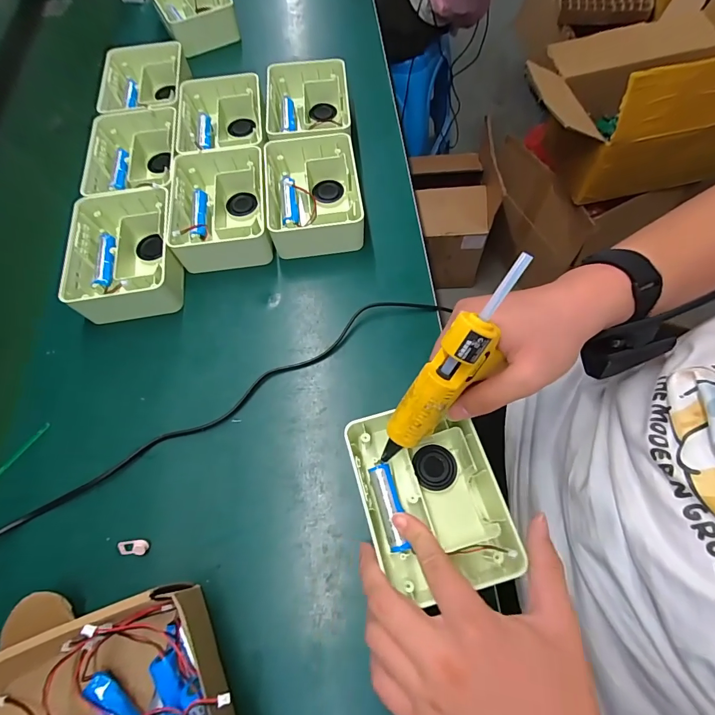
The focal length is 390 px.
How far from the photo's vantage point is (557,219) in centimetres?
101.4

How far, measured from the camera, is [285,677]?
11.61 inches

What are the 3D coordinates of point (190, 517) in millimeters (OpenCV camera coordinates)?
(-147, 140, 343)

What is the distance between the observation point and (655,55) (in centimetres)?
84.5

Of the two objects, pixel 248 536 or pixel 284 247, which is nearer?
pixel 248 536

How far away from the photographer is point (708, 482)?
265 millimetres

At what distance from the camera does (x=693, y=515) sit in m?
0.271

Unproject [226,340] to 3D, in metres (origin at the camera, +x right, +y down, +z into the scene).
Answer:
(-0.140, -0.018, 0.416)

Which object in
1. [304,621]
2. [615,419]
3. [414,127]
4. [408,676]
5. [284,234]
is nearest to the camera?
[408,676]

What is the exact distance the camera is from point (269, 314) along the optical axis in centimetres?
42.8

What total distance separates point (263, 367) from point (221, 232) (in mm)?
161

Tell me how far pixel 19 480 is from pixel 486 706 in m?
0.419

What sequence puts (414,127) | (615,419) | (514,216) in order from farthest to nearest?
(414,127)
(514,216)
(615,419)

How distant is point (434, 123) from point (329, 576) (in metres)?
1.622

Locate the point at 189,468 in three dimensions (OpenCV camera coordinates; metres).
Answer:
(-0.155, 0.103, 0.360)

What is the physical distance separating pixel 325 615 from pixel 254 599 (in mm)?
59

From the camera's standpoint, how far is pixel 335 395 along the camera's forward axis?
0.386 meters

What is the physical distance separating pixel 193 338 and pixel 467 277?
39.48 inches

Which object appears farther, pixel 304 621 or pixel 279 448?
pixel 279 448

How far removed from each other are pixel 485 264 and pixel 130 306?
110.3 cm

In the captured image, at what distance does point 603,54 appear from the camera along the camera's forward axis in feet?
2.775

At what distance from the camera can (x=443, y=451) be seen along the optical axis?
1.152 feet

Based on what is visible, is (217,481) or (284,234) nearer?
(217,481)
